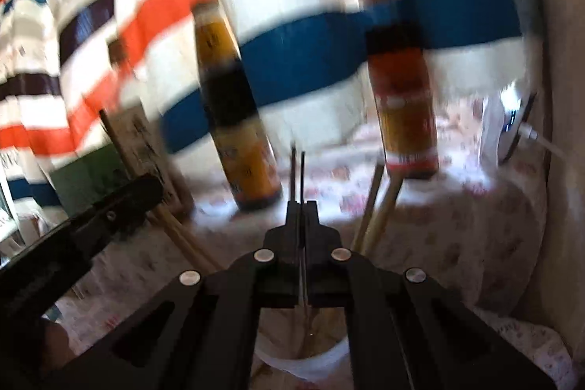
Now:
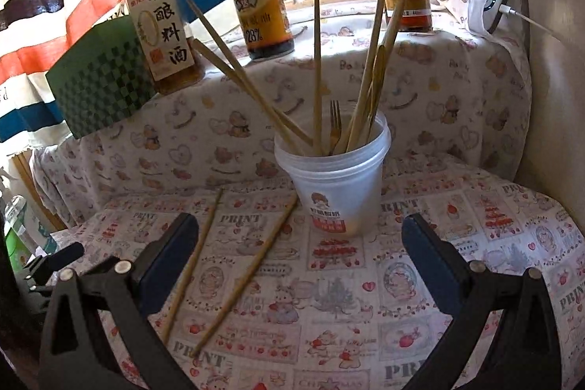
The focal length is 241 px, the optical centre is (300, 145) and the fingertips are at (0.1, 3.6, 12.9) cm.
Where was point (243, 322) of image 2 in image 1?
out of view
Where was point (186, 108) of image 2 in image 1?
[175, 248]
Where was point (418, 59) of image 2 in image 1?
[416, 222]
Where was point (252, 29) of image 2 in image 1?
[233, 181]
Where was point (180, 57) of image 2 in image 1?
[166, 198]
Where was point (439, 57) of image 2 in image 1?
[439, 214]
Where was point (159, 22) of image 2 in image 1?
[142, 163]
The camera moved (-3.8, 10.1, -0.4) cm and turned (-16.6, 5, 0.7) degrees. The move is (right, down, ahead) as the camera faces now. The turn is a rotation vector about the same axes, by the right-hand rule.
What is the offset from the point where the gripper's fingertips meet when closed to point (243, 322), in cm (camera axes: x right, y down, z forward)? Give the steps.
Match in image 1: out of view, so can't triangulate
Depth by eye: about 15.7 cm
Right of the camera: about -4.8 cm
Down from the camera: about 14.8 cm
From the fingertips = (right, down, depth) - fingertips = (-4.8, 14.8, 15.7) - (0.1, 3.6, 12.9) = (-4.9, 11.2, 2.8) cm
Would closing now pinch that exact spot? no
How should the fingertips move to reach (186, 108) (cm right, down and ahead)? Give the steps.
Match in image 1: (175, 248)
Lens distortion: too large to triangulate
Depth by eye: about 26.6 cm
Right of the camera: about -13.8 cm
Down from the camera: about -4.5 cm
From the fingertips = (right, down, depth) - fingertips = (-13.8, -4.5, 26.6) - (0.1, 3.6, 12.9) = (-13.9, -8.1, 13.7) cm
Would closing now pinch that exact spot? no
